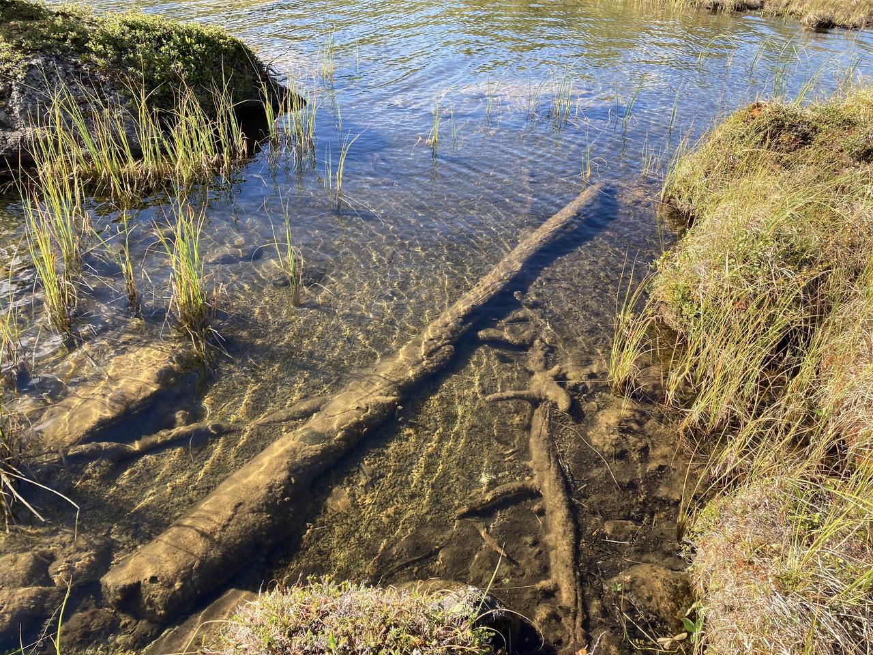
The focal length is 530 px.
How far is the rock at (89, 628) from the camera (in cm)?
338.3
